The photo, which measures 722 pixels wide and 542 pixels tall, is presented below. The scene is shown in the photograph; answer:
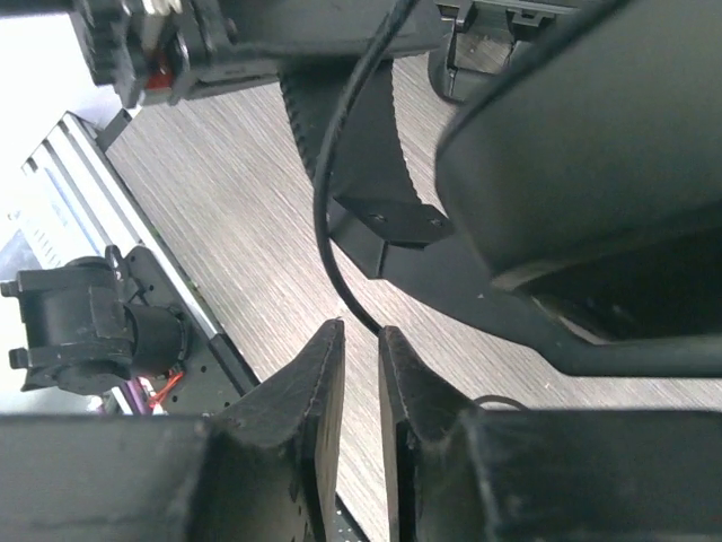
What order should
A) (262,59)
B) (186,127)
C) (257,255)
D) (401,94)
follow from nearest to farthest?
(262,59) → (401,94) → (257,255) → (186,127)

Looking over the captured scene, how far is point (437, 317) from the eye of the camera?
36.9 cm

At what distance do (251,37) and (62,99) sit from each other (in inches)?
21.90

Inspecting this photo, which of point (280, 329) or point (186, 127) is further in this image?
point (186, 127)

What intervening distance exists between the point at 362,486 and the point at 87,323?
0.23m

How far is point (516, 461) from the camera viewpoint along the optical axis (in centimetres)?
3.3

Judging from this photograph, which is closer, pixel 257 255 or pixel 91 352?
pixel 91 352

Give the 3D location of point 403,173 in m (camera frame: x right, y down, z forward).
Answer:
(0.012, -0.028, 0.139)

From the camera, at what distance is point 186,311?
44.8 centimetres

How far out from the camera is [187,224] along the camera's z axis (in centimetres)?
47.5

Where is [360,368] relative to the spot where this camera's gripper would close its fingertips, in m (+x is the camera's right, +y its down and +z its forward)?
(0.000, 0.057, 0.236)

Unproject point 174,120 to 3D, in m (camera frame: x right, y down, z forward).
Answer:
(-0.191, -0.154, 0.503)

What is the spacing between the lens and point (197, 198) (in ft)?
1.56

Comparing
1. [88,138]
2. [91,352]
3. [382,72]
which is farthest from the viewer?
[88,138]

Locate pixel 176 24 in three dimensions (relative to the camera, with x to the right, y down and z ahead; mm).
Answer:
(-37, -50, 100)

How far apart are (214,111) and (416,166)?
22.2cm

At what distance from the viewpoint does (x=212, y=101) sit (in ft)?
1.60

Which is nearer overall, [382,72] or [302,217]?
[382,72]

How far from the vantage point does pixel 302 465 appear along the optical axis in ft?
0.25

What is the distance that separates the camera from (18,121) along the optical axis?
1.784ft

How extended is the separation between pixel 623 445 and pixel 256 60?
0.371 ft

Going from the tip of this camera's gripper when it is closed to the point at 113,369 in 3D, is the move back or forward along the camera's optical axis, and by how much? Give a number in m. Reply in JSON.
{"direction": "forward", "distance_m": 0.196}

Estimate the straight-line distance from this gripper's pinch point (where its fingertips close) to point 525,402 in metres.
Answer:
0.23

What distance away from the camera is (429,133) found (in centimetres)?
39.5

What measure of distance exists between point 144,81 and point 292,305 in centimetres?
31.3

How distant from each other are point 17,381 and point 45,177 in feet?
1.11

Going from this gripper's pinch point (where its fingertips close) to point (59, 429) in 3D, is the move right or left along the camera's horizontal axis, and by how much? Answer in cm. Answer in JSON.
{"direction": "left", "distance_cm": 2.0}
